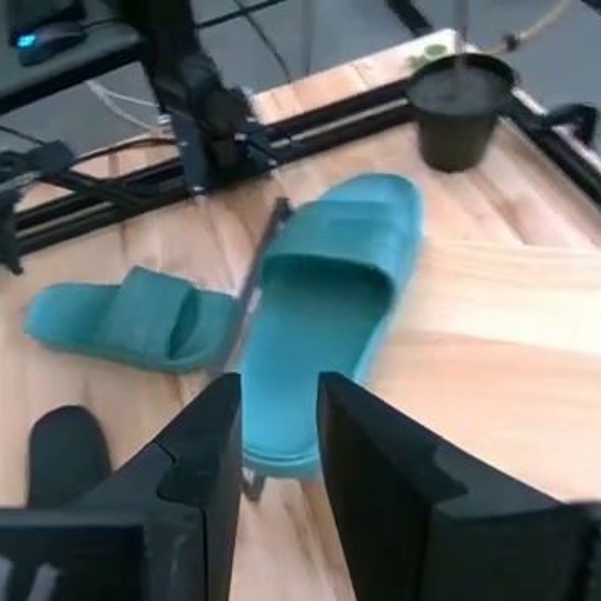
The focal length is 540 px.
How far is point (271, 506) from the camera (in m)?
0.488
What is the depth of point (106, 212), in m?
0.770
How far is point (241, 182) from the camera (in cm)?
76.3
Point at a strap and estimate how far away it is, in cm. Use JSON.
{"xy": [144, 311], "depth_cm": 57.7}
